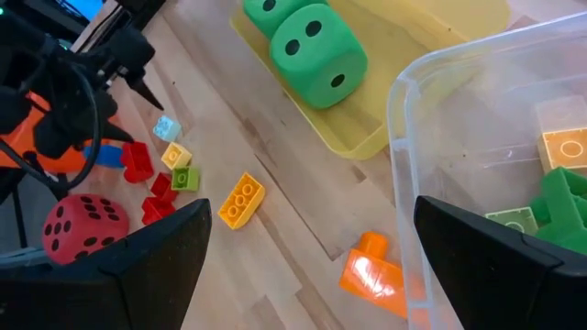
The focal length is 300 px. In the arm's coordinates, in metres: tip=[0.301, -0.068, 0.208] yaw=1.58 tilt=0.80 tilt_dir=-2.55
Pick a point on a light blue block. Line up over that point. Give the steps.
Light blue block: at (168, 127)
Spot straight below the gripper: (410, 236)
Error right in the picture: about -0.324 m
Error up in the picture: about 0.165 m
Picture right, in the arm's axes = (cos(yaw), sin(yaw)) = (cos(1.58), sin(1.58)) = (-0.009, 1.000)
Picture up, in the arm's axes = (-sin(yaw), cos(yaw)) = (-1.000, -0.009)
Move = error right * picture right + error up * picture up = -0.324 * (-0.009, 1.000) + 0.165 * (-1.000, -0.009) = (-0.162, -0.325) m
Target = tip + move = (0.301, -0.068) + (-0.162, -0.325) = (0.139, -0.393) m
Distance to move = sqrt((-0.162)^2 + (-0.325)^2) = 0.363 m
Lined up before moving (within 0.02 m)? 0.363 >= 0.02, so no
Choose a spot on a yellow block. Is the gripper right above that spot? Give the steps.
Yellow block: at (248, 195)
Spot straight below the gripper: (410, 236)
Error right in the picture: about -0.174 m
Error up in the picture: about 0.050 m
Picture right, in the arm's axes = (cos(yaw), sin(yaw)) = (cos(1.58), sin(1.58)) = (-0.009, 1.000)
Picture up, in the arm's axes = (-sin(yaw), cos(yaw)) = (-1.000, -0.009)
Move = error right * picture right + error up * picture up = -0.174 * (-0.009, 1.000) + 0.050 * (-1.000, -0.009) = (-0.048, -0.174) m
Target = tip + move = (0.301, -0.068) + (-0.048, -0.174) = (0.253, -0.242) m
Distance to move = sqrt((-0.048)^2 + (-0.174)^2) = 0.180 m
Lined up (within 0.02 m)? 0.180 >= 0.02, so no
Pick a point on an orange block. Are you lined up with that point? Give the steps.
Orange block: at (371, 279)
Spot straight below the gripper: (410, 236)
Error right in the picture: about -0.031 m
Error up in the picture: about -0.038 m
Picture right, in the arm's axes = (cos(yaw), sin(yaw)) = (cos(1.58), sin(1.58)) = (-0.009, 1.000)
Picture up, in the arm's axes = (-sin(yaw), cos(yaw)) = (-1.000, -0.009)
Move = error right * picture right + error up * picture up = -0.031 * (-0.009, 1.000) + (-0.038) * (-1.000, -0.009) = (0.038, -0.031) m
Target = tip + move = (0.301, -0.068) + (0.038, -0.031) = (0.339, -0.099) m
Distance to move = sqrt(0.038^2 + (-0.031)^2) = 0.049 m
Lined up (within 0.02 m)? 0.049 >= 0.02, so no
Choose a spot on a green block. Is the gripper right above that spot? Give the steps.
Green block: at (318, 56)
Spot straight below the gripper: (410, 236)
Error right in the picture: about -0.053 m
Error up in the picture: about 0.165 m
Picture right, in the arm's axes = (cos(yaw), sin(yaw)) = (cos(1.58), sin(1.58)) = (-0.009, 1.000)
Picture up, in the arm's axes = (-sin(yaw), cos(yaw)) = (-1.000, -0.009)
Move = error right * picture right + error up * picture up = -0.053 * (-0.009, 1.000) + 0.165 * (-1.000, -0.009) = (-0.165, -0.054) m
Target = tip + move = (0.301, -0.068) + (-0.165, -0.054) = (0.136, -0.122) m
Distance to move = sqrt((-0.165)^2 + (-0.054)^2) = 0.174 m
Lined up (within 0.02 m)? 0.174 >= 0.02, so no
